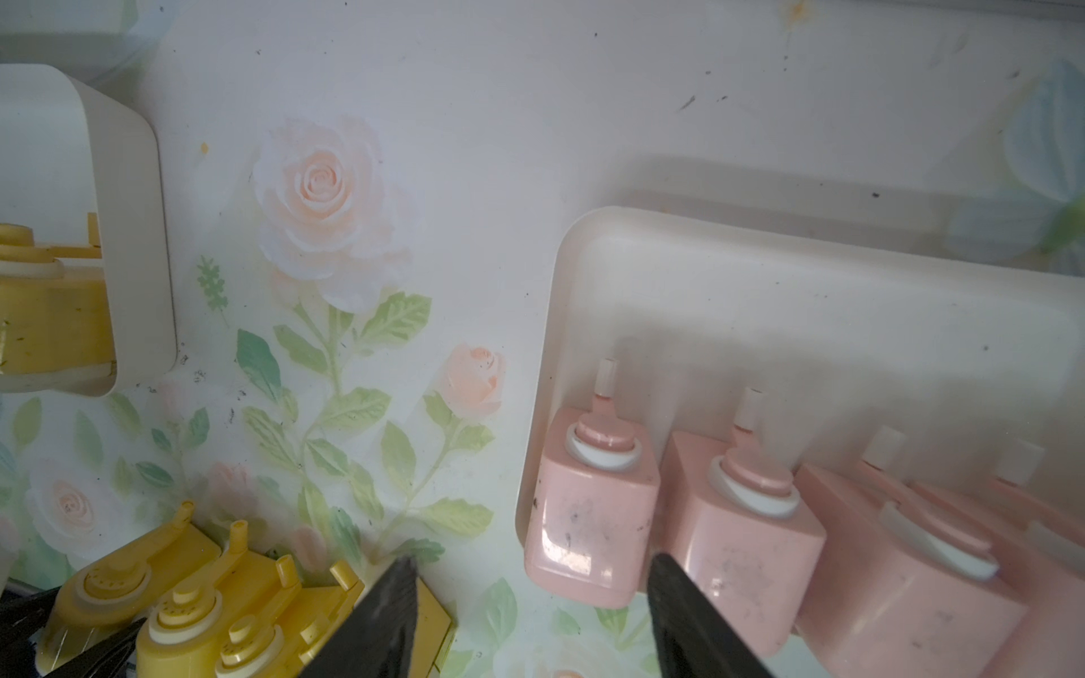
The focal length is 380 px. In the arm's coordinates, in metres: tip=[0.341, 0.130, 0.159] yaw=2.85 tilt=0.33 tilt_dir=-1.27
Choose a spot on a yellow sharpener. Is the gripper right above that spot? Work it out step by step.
Yellow sharpener: at (111, 591)
Spot straight below the gripper: (568, 436)
Error right in the picture ≈ -0.298 m
Error up in the picture ≈ -0.124 m
Picture right, in the arm's axes = (cos(yaw), sin(yaw)) = (cos(2.85), sin(2.85)) = (-0.958, 0.287)
Picture up, in the arm's axes = (-sin(yaw), cos(yaw)) = (-0.287, -0.958)
Move = error right × picture right + error up × picture up = -0.298 × (-0.958, 0.287) + (-0.124) × (-0.287, -0.958) = (0.321, 0.033) m
Target = tip + move = (0.341, 0.130) + (0.321, 0.033) = (0.662, 0.163) m
Distance to move = √(0.321² + 0.033²) = 0.323 m
Lined up (within 0.02 m)? 0.323 ≥ 0.02, so no
